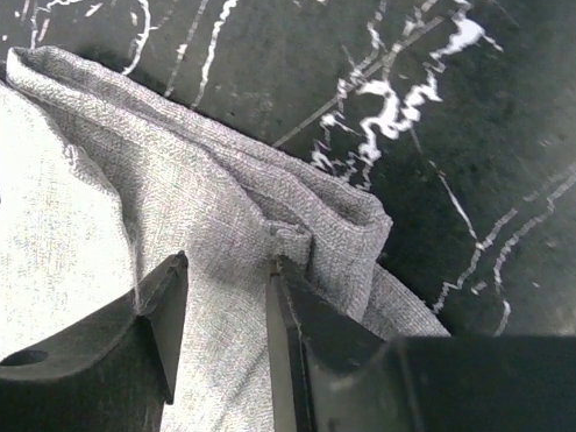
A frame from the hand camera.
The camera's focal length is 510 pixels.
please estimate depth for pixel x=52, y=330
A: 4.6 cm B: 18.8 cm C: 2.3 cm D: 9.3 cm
B
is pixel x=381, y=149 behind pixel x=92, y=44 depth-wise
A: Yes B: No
B
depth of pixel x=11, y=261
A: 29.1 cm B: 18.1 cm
B
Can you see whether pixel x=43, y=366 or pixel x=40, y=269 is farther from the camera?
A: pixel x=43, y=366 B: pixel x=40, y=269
B
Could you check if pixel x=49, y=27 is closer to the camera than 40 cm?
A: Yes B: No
A
